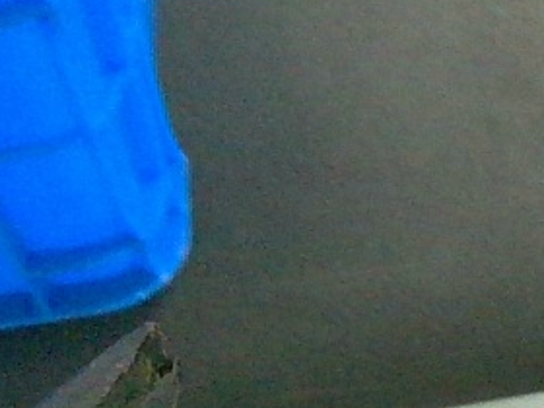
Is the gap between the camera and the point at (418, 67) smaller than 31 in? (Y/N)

Y

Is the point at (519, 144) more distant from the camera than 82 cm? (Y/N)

N

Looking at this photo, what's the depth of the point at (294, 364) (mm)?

Close to 285 mm.

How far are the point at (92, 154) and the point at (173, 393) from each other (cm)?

It's about 13.3 cm.

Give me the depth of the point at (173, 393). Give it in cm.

It's about 10.5 cm away.

